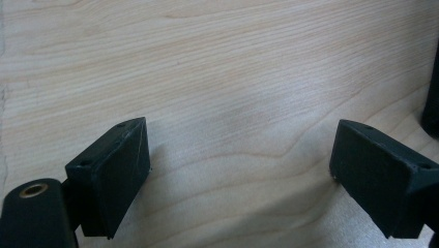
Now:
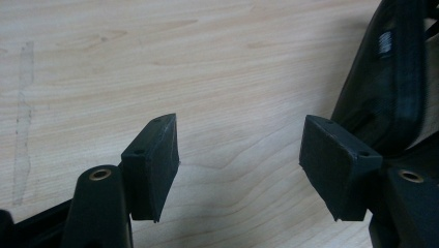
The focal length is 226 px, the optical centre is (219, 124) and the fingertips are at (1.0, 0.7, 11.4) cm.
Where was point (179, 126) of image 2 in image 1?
[210, 101]
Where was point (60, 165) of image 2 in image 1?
[49, 166]
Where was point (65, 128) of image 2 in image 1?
[53, 112]
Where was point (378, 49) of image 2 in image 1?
out of view
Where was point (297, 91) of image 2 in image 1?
[369, 40]
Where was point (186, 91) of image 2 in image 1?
[216, 50]
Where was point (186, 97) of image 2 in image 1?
[217, 58]
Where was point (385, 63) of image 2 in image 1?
out of view
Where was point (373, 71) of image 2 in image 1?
out of view
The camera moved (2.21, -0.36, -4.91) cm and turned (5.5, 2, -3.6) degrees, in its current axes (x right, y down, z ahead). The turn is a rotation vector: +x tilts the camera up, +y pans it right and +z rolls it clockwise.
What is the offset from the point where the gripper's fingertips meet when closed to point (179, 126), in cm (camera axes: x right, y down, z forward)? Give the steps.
Same point in image 1: (210, 101)
Lens distortion: small
With the camera's turn undone = (210, 101) rotated by (-5.5, -2, 3.6) degrees = (203, 122)
Disparity in x = 203 - 179 = 24 px
Pixels from centre = 203 - 219 = -16 px
Depth = (focal length × move right - pixels from centre × move ahead) / disparity = (226 × 2.21 - (-16) × (-4.91)) / 24 = (499.46 - 78.56) / 24 = 420.9 / 24 = 17.5 cm
Right of the camera = (x - centre x) × depth / focal length = (179 - 219) × 17.5 / 226 = -3.1 cm
Down from the camera = (y - centre y) × depth / focal length = (126 - 124) × 17.5 / 226 = 0.2 cm
From the fingertips = (right, down, depth) - fingertips = (-3.1, 0.2, 17.5) - (1.0, 0.7, 11.4) = (-4.1, -0.5, 6.1) cm
Would the fingertips close on that exact spot? no
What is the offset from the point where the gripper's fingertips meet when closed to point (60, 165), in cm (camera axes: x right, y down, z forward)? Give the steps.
Same point in image 1: (49, 166)
Lens distortion: small
With the camera's turn undone = (49, 166) rotated by (-5.5, -2, 3.6) degrees = (29, 179)
Disparity in x = 29 - 60 = -31 px
Pixels from centre = 29 - 219 = -190 px
Depth = (focal length × move right - pixels from centre × move ahead) / disparity = (226 × 2.21 - (-190) × (-4.91)) / (-31) = (499.46 - 932.9) / (-31) = -433.44 / (-31) = 14.0 cm
Right of the camera ≈ -10.0 cm
Down from the camera ≈ 2.6 cm
From the fingertips = (right, down, depth) - fingertips = (-10.0, 2.6, 14.0) - (1.0, 0.7, 11.4) = (-11.0, 1.9, 2.6) cm
Would the fingertips close on that exact spot? no
